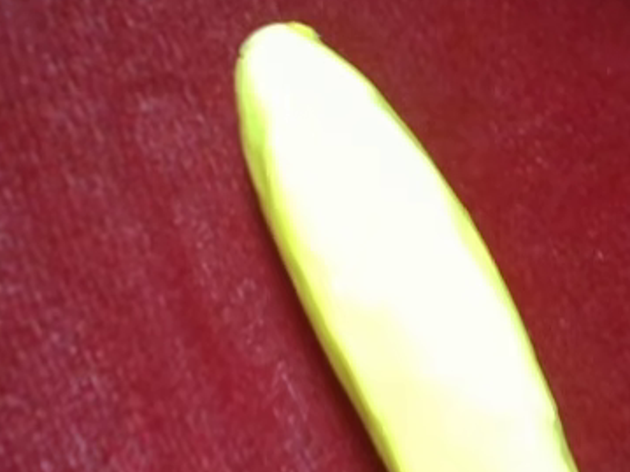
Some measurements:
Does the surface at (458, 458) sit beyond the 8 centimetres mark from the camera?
yes
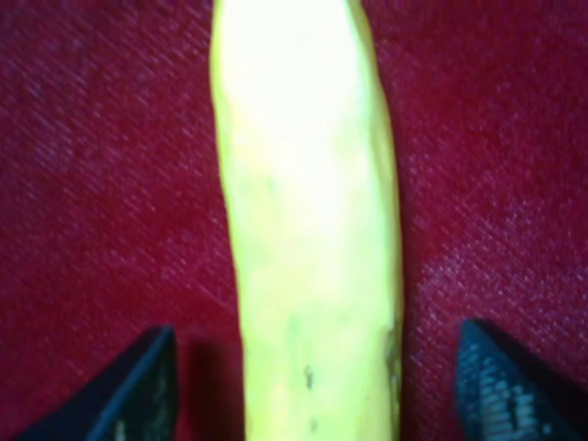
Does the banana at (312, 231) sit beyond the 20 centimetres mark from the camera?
no
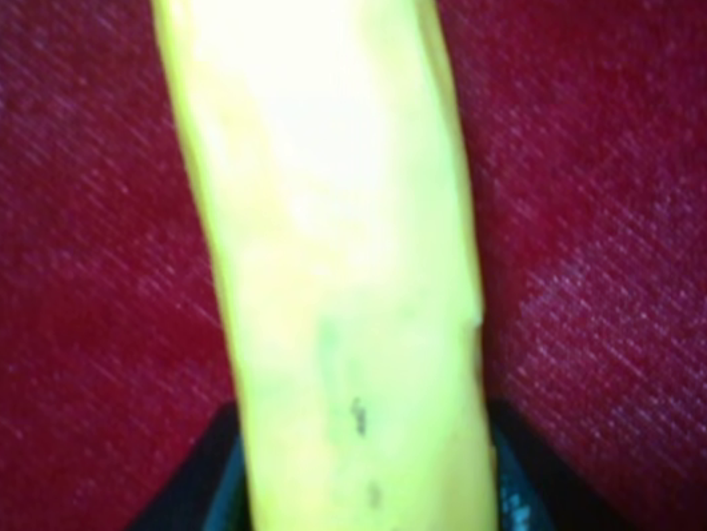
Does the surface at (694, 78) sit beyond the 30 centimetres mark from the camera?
no
